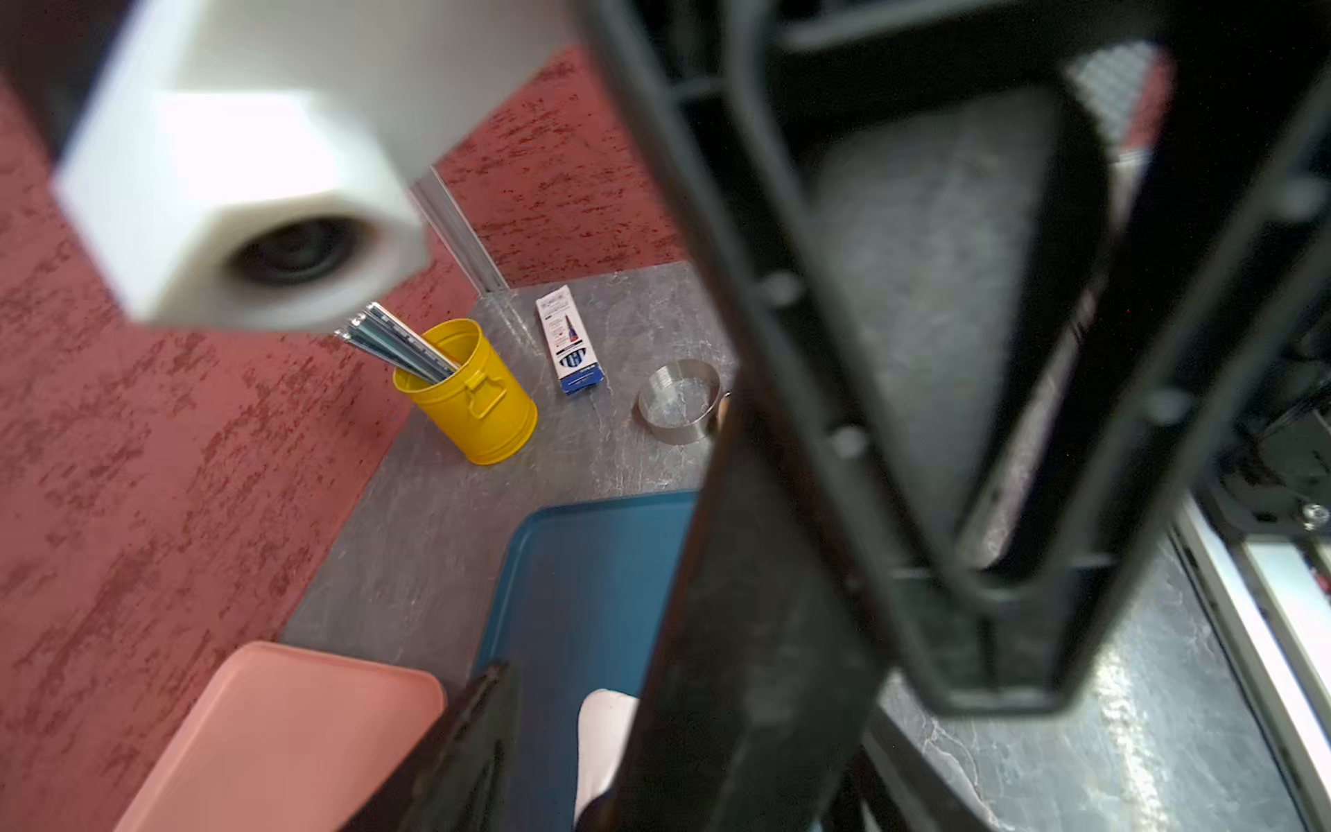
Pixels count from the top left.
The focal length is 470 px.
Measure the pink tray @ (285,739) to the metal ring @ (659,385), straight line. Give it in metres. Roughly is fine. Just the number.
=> 0.43
